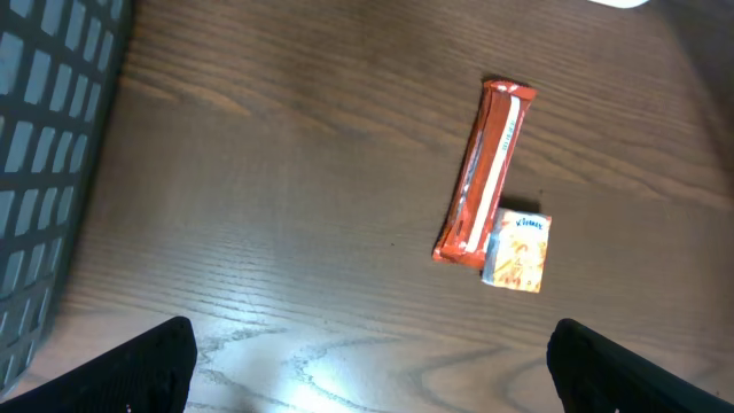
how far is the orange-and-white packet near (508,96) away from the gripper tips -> 31.3 centimeters.
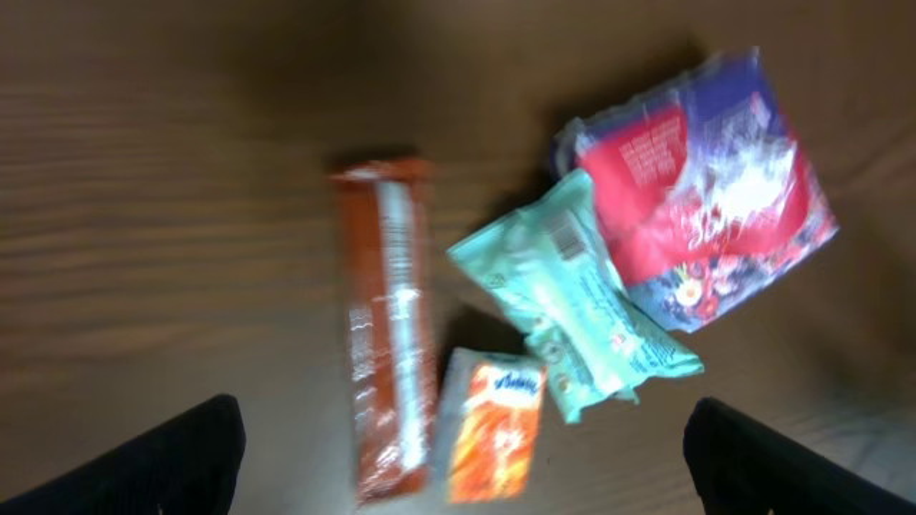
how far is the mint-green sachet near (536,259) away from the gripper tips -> 15.2 centimeters.
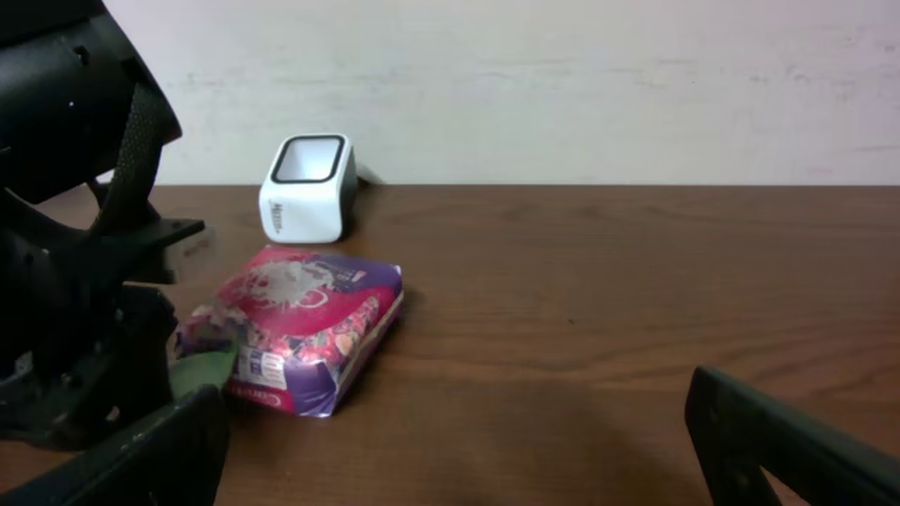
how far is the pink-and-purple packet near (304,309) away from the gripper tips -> 22.8 centimeters.
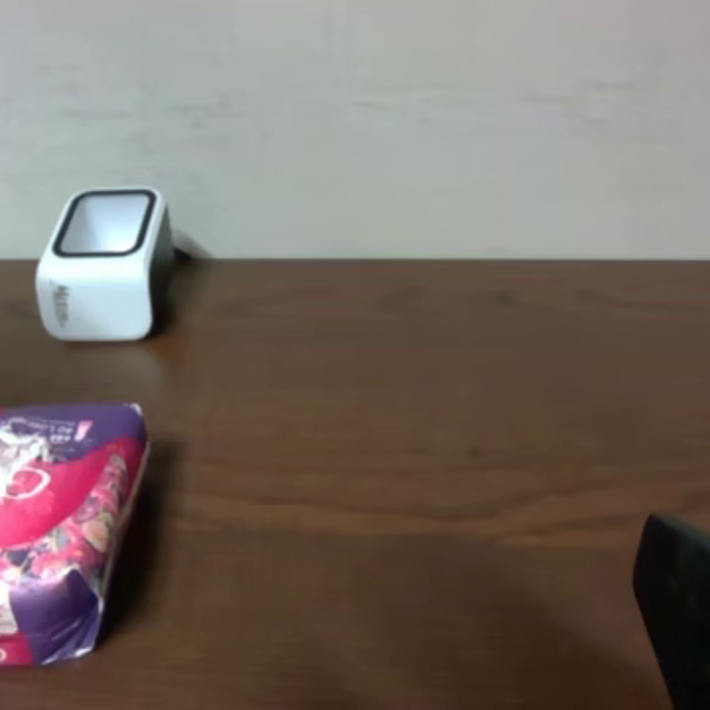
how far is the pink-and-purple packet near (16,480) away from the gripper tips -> 22.5 centimeters.
